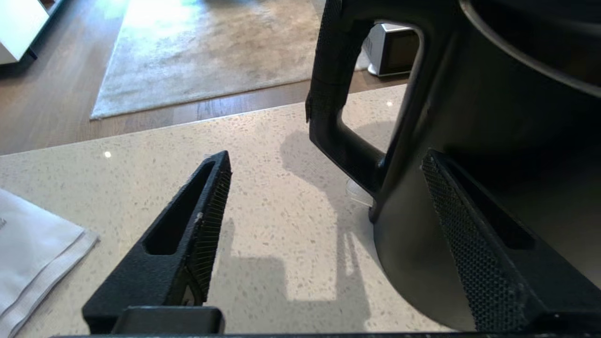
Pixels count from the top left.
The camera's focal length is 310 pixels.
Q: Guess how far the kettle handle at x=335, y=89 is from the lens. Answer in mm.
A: 167 mm.
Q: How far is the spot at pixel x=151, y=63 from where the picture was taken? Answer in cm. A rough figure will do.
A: 198 cm.
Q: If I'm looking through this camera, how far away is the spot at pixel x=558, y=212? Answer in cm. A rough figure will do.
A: 10 cm.
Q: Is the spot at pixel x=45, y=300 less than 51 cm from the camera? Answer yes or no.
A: Yes.
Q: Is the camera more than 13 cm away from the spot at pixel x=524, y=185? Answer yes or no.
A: No.
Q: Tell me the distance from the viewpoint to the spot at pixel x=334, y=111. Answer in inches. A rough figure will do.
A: 7 in.
